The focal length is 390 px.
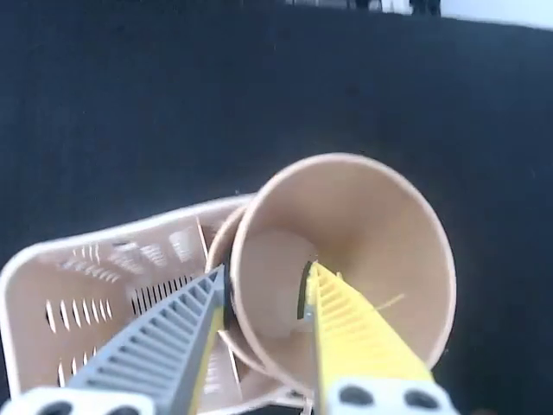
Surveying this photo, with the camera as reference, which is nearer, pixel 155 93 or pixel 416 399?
pixel 416 399

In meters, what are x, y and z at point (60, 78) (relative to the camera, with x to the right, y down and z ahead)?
(-0.169, -0.102, 0.323)

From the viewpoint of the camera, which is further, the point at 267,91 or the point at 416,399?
the point at 267,91

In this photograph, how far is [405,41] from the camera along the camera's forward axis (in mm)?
368

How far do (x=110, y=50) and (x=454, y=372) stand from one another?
38.8 cm

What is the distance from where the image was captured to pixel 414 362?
83mm

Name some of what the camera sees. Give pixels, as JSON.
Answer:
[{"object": "brown paper cup", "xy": [363, 224]}, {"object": "beige slotted basket", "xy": [104, 258]}]

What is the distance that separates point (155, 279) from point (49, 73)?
0.19 meters

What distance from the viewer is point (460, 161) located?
0.35 meters

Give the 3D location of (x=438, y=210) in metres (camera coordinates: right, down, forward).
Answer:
(0.149, 0.007, 0.342)

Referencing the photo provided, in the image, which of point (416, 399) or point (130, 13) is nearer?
point (416, 399)

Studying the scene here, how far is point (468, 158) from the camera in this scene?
35.4cm

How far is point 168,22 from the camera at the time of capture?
34.4 cm

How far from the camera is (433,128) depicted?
0.35 metres

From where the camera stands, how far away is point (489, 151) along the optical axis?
0.36 meters

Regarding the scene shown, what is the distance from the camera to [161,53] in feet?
1.11

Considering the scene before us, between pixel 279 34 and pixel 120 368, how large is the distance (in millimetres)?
334

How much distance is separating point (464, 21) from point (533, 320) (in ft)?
0.92
